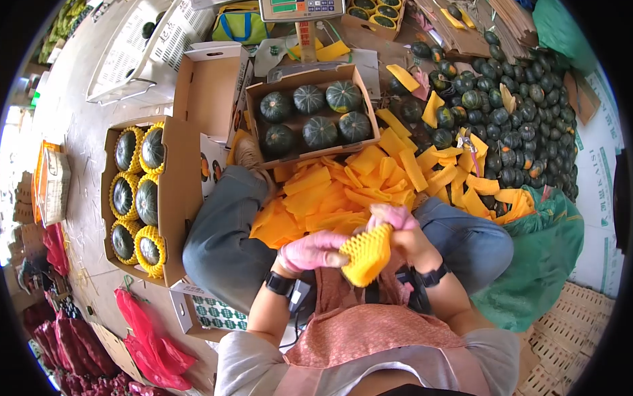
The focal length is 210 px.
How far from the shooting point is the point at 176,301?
65.1cm

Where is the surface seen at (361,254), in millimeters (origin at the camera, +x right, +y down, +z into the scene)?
(66, 82, 292)

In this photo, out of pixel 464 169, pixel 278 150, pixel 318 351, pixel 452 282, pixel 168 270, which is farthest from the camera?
pixel 464 169

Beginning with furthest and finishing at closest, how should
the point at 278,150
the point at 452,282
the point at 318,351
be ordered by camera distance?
the point at 278,150
the point at 452,282
the point at 318,351

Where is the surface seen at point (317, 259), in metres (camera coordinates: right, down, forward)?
(0.001, 0.094, 0.307)

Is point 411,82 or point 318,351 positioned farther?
point 411,82

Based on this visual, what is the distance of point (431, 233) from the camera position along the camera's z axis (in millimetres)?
540

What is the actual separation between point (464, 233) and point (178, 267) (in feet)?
2.131

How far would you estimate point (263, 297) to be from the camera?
1.118 feet

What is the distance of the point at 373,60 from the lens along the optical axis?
68.0cm

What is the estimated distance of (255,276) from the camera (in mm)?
360

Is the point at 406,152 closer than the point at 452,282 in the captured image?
No

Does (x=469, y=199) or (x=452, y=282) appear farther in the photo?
(x=469, y=199)

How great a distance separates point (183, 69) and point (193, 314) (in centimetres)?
103.5

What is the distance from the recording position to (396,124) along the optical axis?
65.0 cm

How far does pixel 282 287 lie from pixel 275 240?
0.285m

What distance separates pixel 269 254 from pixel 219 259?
113mm

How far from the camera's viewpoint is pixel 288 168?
0.694 m

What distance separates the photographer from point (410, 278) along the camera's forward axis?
349 millimetres

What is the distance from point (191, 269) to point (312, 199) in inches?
14.43

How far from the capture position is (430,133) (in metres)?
0.664

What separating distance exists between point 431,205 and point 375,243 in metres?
0.424

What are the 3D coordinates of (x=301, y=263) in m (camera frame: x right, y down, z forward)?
(-0.023, 0.104, 0.321)
